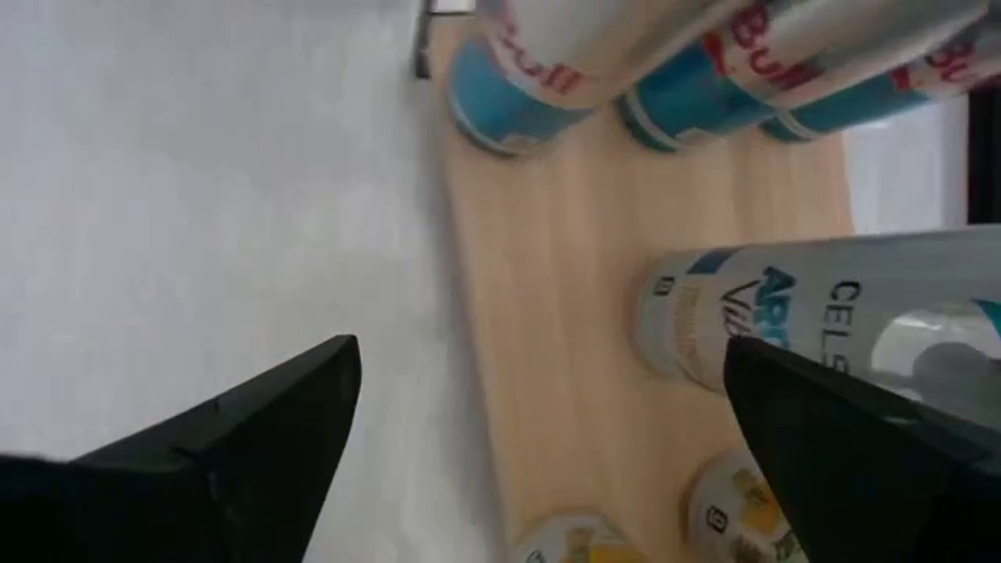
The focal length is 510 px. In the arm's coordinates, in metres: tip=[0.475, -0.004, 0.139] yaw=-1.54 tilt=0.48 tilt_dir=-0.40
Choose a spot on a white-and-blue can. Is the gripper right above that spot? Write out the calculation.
White-and-blue can: pixel (947, 72)
Spot straight below the gripper: (470, 344)
Offset right in the image ≈ 0.142 m
Offset up in the image ≈ 0.091 m
Image right, in the arm's axes = (cos(yaw), sin(yaw)) = (cos(-1.54), sin(-1.54)) = (0.031, -1.000)
Image up, in the arm's axes = (-sin(yaw), cos(yaw)) = (1.000, 0.031)
Move = offset right * image right + offset up * image up = 0.142 * (0.031, -1.000) + 0.091 * (1.000, 0.031) = (0.095, -0.139) m
Target = tip + move = (0.475, -0.004) + (0.095, -0.139) = (0.570, -0.143) m
Length of the move = sqrt(0.095^2 + (-0.139)^2) = 0.168 m
Lined up (within 0.02 m)? 0.168 >= 0.02, so no
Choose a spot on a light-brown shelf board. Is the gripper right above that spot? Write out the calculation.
Light-brown shelf board: pixel (571, 216)
Spot straight below the gripper: (470, 344)
Offset right in the image ≈ 0.042 m
Offset up in the image ≈ 0.053 m
Image right, in the arm's axes = (cos(yaw), sin(yaw)) = (cos(-1.54), sin(-1.54)) = (0.031, -1.000)
Image up, in the arm's axes = (-sin(yaw), cos(yaw)) = (1.000, 0.031)
Move = offset right * image right + offset up * image up = 0.042 * (0.031, -1.000) + 0.053 * (1.000, 0.031) = (0.054, -0.040) m
Target = tip + move = (0.475, -0.004) + (0.054, -0.040) = (0.529, -0.044) m
Length of the move = sqrt(0.054^2 + (-0.040)^2) = 0.067 m
Lined up (within 0.02 m)? 0.067 >= 0.02, so no
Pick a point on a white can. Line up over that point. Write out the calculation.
White can: pixel (878, 304)
Spot straight below the gripper: (470, 344)
Offset right in the image ≈ 0.082 m
Offset up in the image ≈ 0.014 m
Image right, in the arm's axes = (cos(yaw), sin(yaw)) = (cos(-1.54), sin(-1.54)) = (0.031, -1.000)
Image up, in the arm's axes = (-sin(yaw), cos(yaw)) = (1.000, 0.031)
Move = offset right * image right + offset up * image up = 0.082 * (0.031, -1.000) + 0.014 * (1.000, 0.031) = (0.017, -0.082) m
Target = tip + move = (0.475, -0.004) + (0.017, -0.082) = (0.492, -0.086) m
Length of the move = sqrt(0.017^2 + (-0.082)^2) = 0.084 m
Lined up already (within 0.02 m)? 0.084 >= 0.02, so no
